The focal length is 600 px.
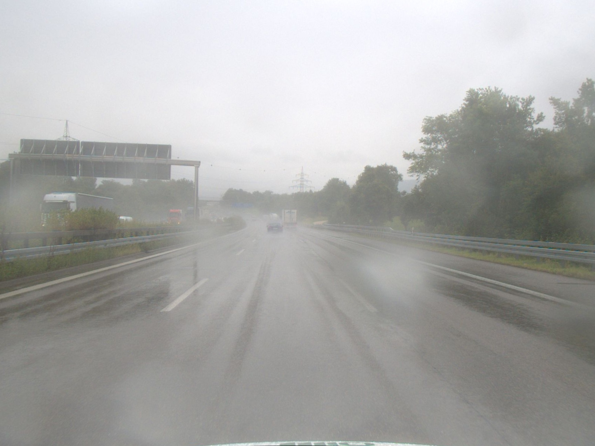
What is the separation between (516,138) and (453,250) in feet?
92.2

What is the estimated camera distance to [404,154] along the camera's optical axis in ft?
239

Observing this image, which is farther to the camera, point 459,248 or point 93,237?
point 459,248

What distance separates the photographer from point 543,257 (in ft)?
73.4

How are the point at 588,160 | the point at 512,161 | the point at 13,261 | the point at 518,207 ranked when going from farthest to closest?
the point at 512,161 > the point at 518,207 > the point at 588,160 > the point at 13,261

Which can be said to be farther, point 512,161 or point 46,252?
point 512,161

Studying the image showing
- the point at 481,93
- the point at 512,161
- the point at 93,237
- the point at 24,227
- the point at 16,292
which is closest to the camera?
the point at 16,292

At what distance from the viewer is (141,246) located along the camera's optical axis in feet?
94.8

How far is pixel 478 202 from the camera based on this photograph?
5808cm

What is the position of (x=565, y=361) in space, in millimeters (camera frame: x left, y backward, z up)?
(-2973, -6678, -1470)

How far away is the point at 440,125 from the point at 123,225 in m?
47.2

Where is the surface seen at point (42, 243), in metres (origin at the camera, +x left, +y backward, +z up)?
(8.27, -19.43, -0.62)

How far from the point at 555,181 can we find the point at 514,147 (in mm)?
11062

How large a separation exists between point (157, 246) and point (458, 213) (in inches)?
1953

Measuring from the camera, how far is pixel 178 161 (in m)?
66.2

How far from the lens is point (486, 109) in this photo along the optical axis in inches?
2323

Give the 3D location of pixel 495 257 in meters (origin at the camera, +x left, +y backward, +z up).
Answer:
(-8.46, -25.76, -1.39)

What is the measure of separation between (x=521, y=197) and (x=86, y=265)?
43.0 m

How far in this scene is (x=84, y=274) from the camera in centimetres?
1685

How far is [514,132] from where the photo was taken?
181 feet

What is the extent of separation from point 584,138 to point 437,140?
30111 mm

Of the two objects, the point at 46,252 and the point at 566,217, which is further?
the point at 566,217

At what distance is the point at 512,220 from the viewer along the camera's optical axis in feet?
177
